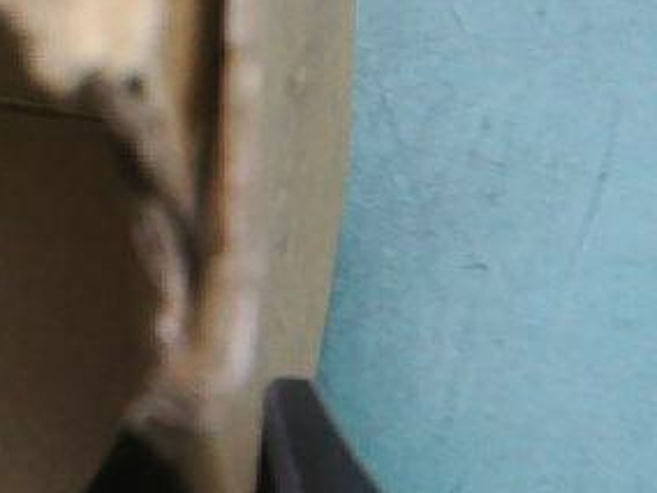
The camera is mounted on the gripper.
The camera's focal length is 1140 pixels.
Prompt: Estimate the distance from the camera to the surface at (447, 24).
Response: 11.4 inches.

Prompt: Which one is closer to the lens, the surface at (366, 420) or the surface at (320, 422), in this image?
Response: The surface at (320, 422).

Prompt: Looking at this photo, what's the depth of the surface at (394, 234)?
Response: 11.0 inches.

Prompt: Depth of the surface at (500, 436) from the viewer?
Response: 10.8 inches.

